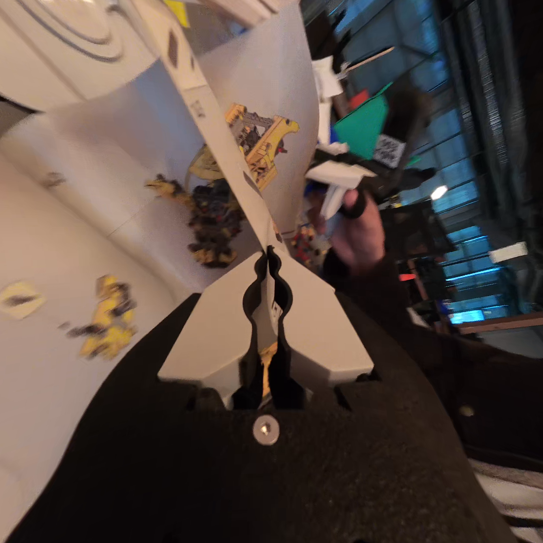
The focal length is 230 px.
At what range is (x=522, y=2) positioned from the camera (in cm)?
304.0

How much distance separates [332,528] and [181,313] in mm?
70

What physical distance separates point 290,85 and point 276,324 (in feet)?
0.582

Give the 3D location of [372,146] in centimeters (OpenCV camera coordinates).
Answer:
(53.1, -65.5, 119.7)

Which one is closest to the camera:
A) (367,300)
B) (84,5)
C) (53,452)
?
(53,452)

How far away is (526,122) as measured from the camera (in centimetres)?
379.6

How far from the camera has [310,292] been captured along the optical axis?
0.096m

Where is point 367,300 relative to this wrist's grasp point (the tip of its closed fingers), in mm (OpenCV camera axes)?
(155, 61, 216)

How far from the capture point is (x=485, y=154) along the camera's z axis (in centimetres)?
485.9

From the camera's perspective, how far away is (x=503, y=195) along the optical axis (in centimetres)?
471.7

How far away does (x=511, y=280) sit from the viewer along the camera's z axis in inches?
194.98

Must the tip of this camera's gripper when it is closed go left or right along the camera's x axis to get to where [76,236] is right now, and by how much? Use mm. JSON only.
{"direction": "left", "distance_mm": 114}

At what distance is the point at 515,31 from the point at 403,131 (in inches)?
221.40

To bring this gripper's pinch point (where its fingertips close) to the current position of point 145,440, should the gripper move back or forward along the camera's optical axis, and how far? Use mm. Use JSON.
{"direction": "back", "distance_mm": 105}

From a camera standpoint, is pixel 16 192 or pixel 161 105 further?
pixel 161 105

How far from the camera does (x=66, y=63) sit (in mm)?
186

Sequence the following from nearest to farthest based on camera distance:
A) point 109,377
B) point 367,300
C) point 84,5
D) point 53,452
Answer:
point 109,377 < point 53,452 < point 84,5 < point 367,300

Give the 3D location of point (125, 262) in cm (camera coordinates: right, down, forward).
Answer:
(-9.9, -0.6, 15.4)

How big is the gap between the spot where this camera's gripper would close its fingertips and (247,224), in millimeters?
102

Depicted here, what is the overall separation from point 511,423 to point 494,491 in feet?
0.281

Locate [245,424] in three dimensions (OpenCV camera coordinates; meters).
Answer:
(-0.006, 0.034, 0.051)

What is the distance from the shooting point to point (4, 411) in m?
0.103

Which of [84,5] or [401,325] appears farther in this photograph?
[401,325]

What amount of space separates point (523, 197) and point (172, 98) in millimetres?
6412

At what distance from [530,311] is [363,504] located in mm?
7086

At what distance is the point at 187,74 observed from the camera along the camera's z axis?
0.109m
